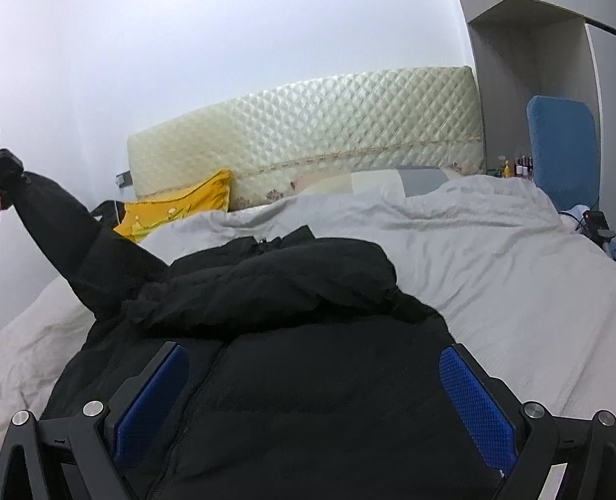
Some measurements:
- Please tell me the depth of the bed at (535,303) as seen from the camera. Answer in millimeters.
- Estimated at 369 mm.
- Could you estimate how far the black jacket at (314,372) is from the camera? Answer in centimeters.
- Roughly 29.5 cm.
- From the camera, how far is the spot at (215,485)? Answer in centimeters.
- Maybe 15.4 cm.
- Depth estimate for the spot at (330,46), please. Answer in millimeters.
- 1090 mm.
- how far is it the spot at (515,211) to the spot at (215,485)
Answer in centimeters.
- Just about 82.7 cm.
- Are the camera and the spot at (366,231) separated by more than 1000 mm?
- No.
